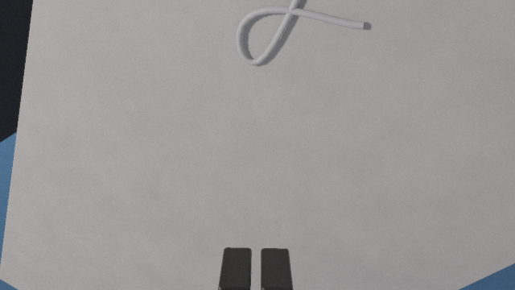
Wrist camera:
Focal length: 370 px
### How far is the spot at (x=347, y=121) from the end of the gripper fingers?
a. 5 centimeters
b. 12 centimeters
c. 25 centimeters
c. 25 centimeters

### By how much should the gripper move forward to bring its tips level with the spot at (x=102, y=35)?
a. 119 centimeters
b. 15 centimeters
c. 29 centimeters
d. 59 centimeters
c. 29 centimeters

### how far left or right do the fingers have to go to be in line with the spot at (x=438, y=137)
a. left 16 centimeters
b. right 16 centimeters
b. right 16 centimeters

